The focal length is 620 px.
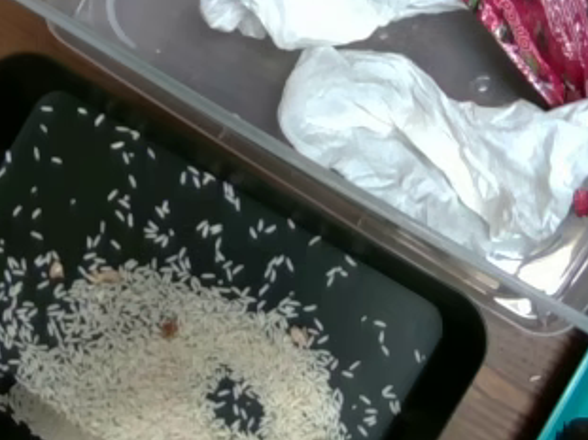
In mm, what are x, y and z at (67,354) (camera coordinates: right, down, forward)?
(-120, 71, 318)

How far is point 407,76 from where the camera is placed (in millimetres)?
299

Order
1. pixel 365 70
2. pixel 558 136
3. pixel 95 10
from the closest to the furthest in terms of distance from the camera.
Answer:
pixel 558 136
pixel 365 70
pixel 95 10

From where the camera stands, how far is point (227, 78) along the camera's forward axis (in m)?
0.32

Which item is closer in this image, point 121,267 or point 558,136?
point 558,136

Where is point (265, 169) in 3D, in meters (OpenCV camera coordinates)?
(-0.015, -0.026, 0.318)

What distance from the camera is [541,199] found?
0.28 m

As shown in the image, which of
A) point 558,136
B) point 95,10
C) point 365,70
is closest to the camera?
point 558,136

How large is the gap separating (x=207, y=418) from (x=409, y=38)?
22.1 centimetres

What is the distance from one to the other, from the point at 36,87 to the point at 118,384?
162 mm

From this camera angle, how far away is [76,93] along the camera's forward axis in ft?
1.05

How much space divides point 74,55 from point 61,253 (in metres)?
0.11

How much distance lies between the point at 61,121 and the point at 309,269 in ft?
0.50

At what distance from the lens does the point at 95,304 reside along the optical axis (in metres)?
0.32

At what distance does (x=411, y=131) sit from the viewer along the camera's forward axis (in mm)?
302

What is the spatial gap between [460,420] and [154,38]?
25.5 centimetres

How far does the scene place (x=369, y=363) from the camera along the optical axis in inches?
12.56

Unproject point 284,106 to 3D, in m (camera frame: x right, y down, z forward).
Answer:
(-0.005, -0.054, 0.295)

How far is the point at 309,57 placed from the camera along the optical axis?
295mm

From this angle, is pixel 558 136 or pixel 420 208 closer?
pixel 558 136

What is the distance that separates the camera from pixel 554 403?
1.051ft

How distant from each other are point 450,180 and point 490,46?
0.07m

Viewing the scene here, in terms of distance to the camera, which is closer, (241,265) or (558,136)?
(558,136)
